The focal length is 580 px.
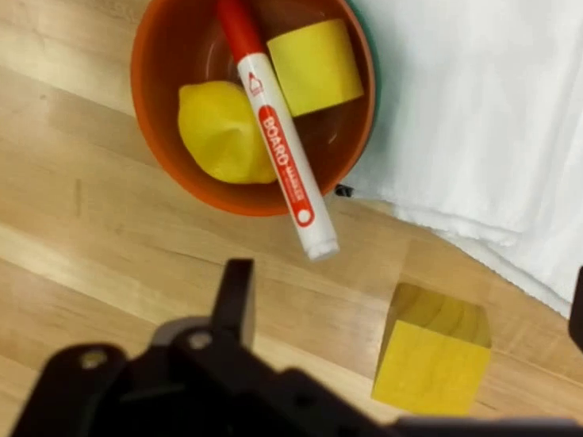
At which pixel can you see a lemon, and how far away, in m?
(219, 132), 0.280 m

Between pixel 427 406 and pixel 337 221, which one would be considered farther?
pixel 337 221

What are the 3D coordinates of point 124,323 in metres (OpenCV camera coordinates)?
(-0.115, 0.073, 0.403)

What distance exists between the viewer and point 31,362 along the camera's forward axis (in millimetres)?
435

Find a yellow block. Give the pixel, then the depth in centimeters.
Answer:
(432, 369), 30.2 centimeters

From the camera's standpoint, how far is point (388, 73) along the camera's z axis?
30.6 centimetres

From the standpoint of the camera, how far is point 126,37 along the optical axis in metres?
0.34

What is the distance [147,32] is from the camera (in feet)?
0.91

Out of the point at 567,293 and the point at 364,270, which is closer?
the point at 567,293

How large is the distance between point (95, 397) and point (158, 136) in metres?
0.21

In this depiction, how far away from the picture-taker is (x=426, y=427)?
0.09 metres

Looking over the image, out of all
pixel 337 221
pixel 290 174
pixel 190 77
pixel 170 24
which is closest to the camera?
pixel 290 174

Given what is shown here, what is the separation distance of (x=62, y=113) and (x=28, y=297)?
0.452 ft

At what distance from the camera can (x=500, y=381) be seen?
34.7 centimetres

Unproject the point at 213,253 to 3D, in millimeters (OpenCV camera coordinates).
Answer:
(-49, 22, 370)

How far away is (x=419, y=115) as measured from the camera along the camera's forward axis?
307mm

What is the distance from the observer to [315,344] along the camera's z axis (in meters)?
0.37

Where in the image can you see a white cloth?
(492, 55)

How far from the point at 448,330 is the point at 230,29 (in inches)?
7.37

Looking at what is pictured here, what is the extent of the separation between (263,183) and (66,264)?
0.18m
